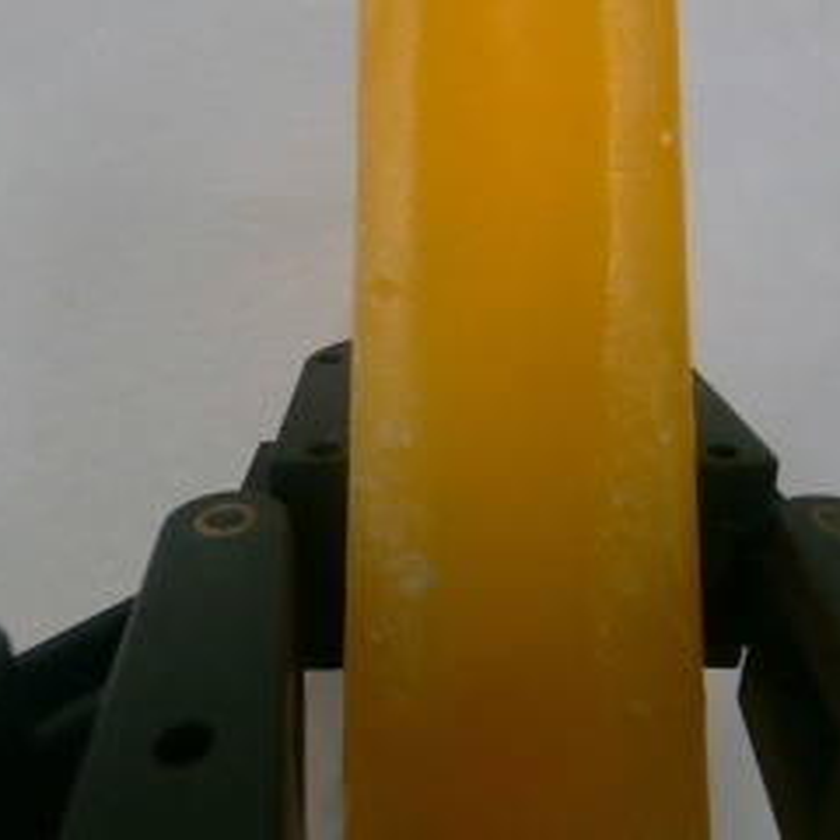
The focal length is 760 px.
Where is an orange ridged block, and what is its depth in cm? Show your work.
Pixel: (526, 712)
Opposite edges: (355, 420), (691, 420)
Apparent span = 691 - 355 = 336 px
Physical span ≈ 3.3 cm
Distance = focal length × physical span / apparent span = 760 × 3.3 / 336 = 7.5 cm
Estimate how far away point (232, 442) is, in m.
0.13
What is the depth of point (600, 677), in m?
0.07
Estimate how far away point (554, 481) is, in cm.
7.2
